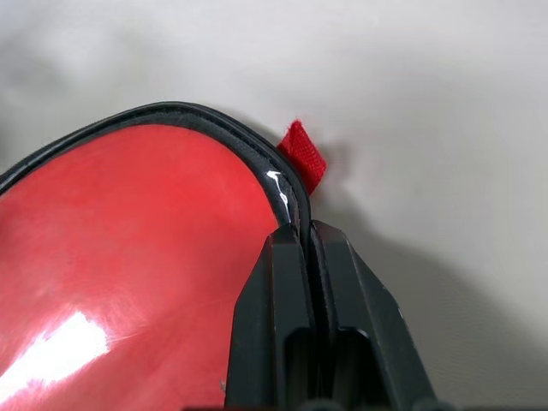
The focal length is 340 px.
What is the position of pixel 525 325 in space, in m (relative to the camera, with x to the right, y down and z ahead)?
(0.070, 0.033, 0.091)

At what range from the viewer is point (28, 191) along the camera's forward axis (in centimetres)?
14.4

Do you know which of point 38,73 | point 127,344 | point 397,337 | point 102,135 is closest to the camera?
point 397,337

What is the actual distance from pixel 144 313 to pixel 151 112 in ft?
0.276

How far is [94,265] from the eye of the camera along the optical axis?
121 millimetres

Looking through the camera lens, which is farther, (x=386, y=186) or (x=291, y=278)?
(x=386, y=186)

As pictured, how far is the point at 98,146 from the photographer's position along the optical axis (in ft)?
0.470

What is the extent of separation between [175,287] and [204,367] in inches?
1.02

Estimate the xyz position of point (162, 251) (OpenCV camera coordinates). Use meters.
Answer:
(-0.036, 0.016, 0.114)

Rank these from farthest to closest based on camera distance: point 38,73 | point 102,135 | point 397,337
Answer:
point 38,73 > point 102,135 > point 397,337

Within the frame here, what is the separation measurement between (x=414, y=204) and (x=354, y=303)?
0.204ft

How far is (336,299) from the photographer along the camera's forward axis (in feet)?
0.215

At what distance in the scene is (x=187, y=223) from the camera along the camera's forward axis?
11.4 centimetres

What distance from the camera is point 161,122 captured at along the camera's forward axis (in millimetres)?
138

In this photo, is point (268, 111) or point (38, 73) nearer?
point (268, 111)

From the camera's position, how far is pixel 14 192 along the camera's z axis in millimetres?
148

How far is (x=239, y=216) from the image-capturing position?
0.357 ft

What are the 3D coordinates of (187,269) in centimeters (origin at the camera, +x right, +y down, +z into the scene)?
(-2.6, 2.1, 10.9)

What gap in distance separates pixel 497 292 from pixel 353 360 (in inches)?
2.37

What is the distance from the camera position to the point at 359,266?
0.073 m

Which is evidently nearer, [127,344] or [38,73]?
[127,344]

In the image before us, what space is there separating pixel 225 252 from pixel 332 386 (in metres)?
0.052
